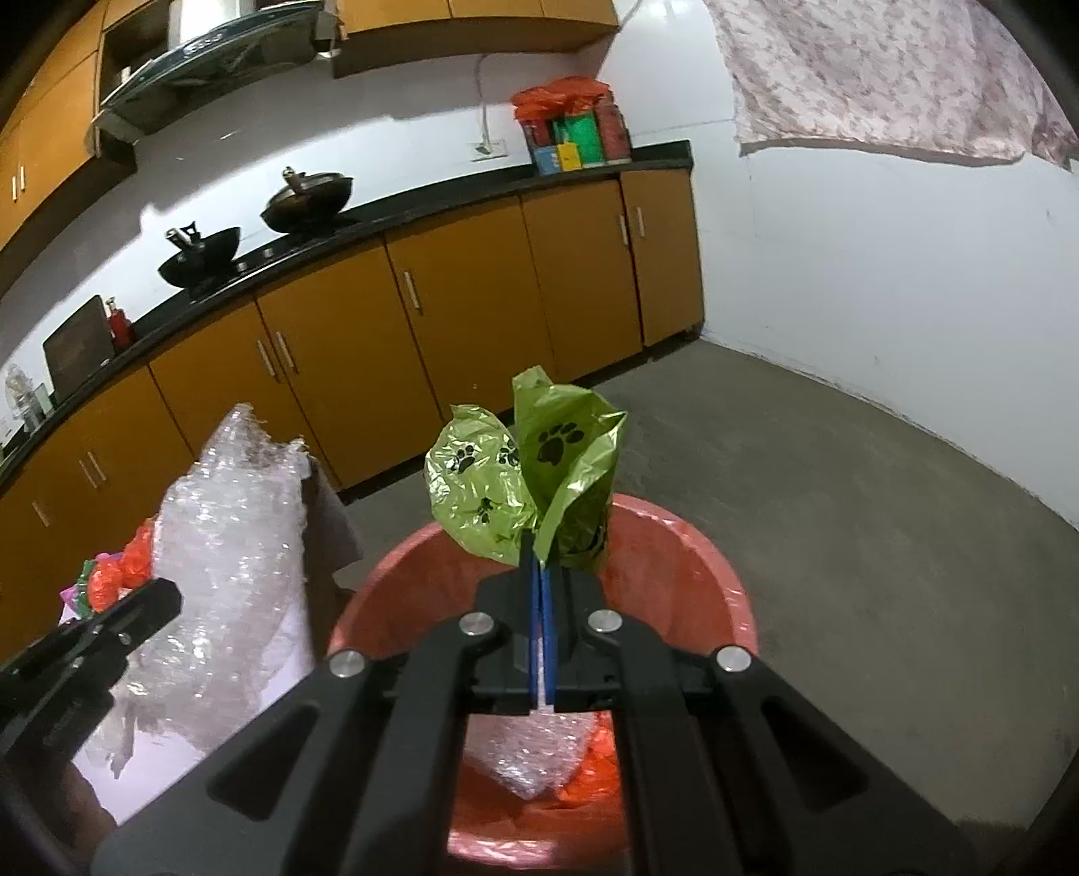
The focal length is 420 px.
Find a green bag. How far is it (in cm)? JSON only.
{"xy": [533, 472], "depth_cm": 12.2}
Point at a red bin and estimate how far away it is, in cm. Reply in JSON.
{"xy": [736, 610], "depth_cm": 20.6}
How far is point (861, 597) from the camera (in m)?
0.574
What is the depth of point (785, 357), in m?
1.288
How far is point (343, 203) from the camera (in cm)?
103.7
